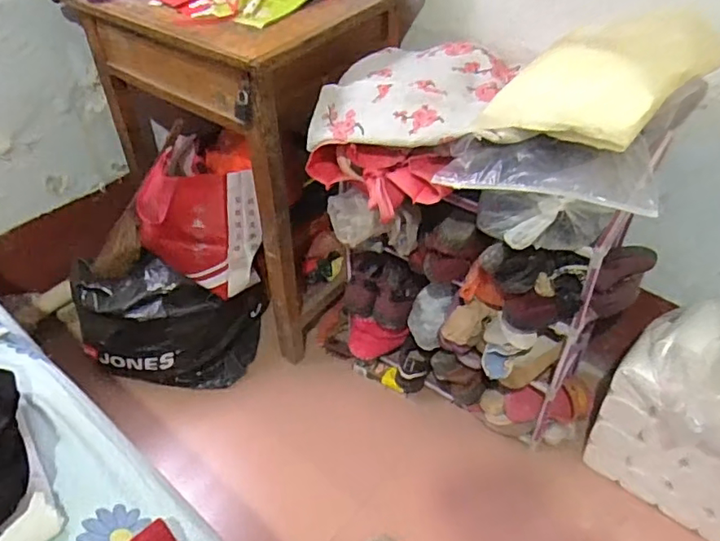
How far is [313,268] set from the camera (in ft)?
4.850

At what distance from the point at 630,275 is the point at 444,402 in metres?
0.513

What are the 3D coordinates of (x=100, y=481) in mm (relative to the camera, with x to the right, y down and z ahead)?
(-303, 246, 666)

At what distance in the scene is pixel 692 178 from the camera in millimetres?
1022

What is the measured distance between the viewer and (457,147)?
787mm

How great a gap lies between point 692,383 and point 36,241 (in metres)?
1.437

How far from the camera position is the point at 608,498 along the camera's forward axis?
44.61 inches

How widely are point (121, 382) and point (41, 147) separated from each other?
1.895 ft

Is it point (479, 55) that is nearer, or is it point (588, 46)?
point (588, 46)

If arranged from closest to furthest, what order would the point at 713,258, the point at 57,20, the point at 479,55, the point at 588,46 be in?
the point at 588,46, the point at 479,55, the point at 713,258, the point at 57,20

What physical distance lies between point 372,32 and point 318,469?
88.2 centimetres

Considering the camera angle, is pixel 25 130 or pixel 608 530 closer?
pixel 608 530

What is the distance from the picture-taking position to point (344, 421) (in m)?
1.251

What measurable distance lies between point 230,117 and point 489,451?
0.843m

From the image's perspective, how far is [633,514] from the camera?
111.9 cm

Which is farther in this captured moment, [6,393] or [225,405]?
[225,405]

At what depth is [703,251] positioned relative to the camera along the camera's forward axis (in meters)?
1.085

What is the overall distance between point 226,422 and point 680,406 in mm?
909

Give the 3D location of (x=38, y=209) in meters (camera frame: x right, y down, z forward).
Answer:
(-0.774, -0.146, 1.374)

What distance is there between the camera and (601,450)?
45.17 inches

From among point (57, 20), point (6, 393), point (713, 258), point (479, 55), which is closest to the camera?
point (6, 393)

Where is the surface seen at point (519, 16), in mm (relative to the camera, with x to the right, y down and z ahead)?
(291, -463, 1041)

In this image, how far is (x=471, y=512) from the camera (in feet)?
3.634
